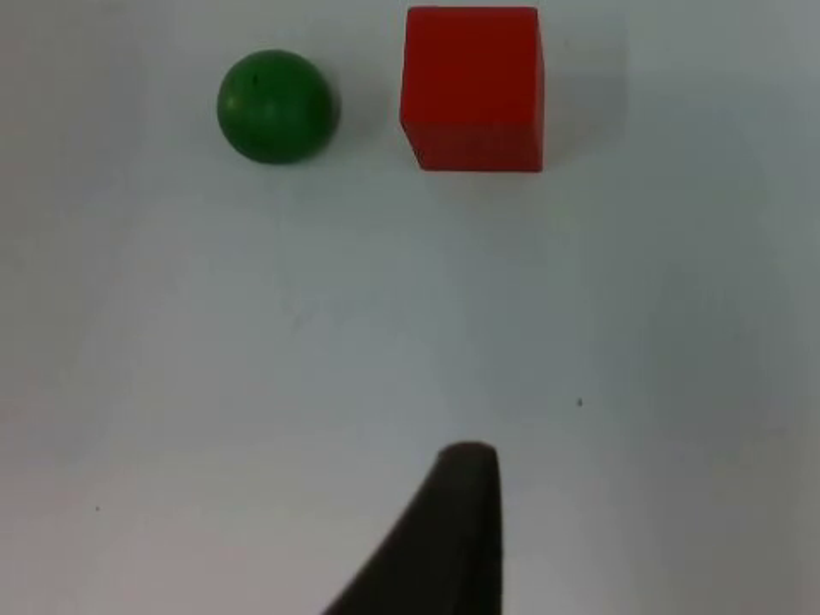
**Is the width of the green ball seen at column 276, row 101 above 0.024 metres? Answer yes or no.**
yes

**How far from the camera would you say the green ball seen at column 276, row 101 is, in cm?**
approx. 38.8 centimetres

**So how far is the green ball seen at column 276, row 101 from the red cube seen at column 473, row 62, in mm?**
approx. 77 millimetres

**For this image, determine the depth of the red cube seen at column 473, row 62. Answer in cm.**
approx. 37.0 centimetres

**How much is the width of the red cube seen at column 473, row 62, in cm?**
approx. 4.9 centimetres

